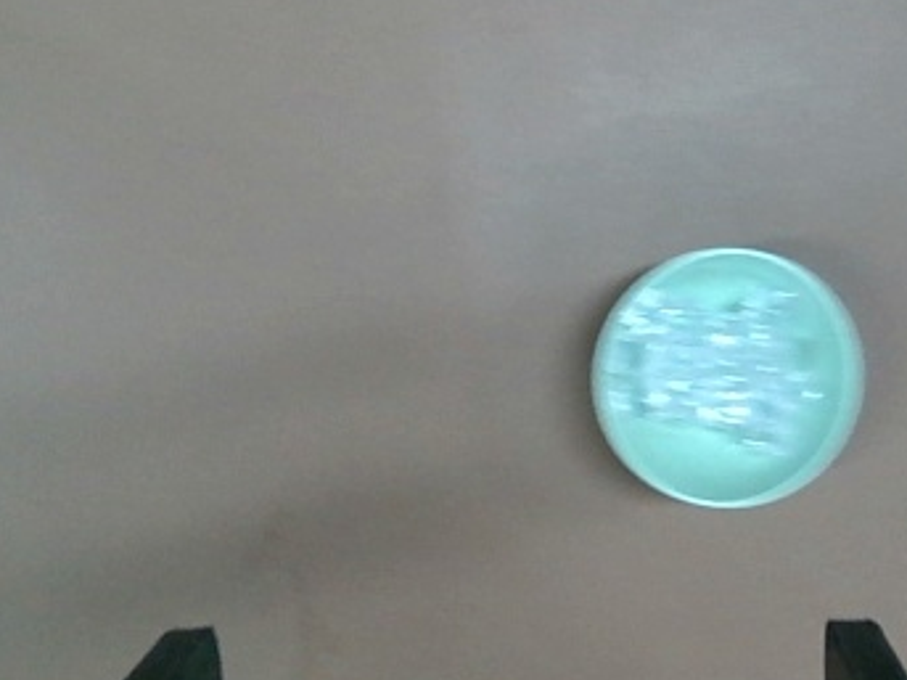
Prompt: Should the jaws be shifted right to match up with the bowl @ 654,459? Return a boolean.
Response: true

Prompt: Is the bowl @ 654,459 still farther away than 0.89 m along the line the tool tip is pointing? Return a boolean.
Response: false

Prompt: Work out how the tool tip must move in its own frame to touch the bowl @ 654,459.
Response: right: 0.047 m, then down: 0.085 m, then forward: 0.372 m

